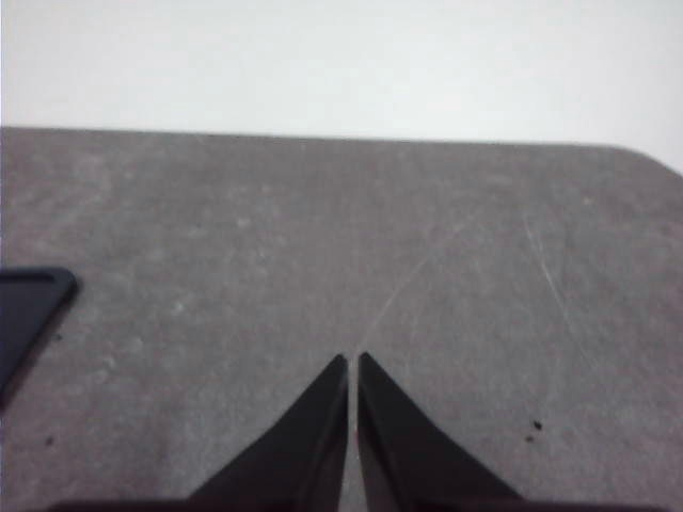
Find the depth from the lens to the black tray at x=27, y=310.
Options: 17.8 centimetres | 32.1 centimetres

32.1 centimetres

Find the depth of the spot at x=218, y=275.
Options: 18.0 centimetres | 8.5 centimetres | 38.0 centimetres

38.0 centimetres

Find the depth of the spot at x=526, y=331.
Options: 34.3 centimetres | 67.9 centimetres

34.3 centimetres

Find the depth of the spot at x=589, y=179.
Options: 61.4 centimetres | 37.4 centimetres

61.4 centimetres

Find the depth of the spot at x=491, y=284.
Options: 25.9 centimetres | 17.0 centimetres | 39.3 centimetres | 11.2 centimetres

39.3 centimetres

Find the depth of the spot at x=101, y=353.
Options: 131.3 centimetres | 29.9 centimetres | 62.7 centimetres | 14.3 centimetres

29.9 centimetres

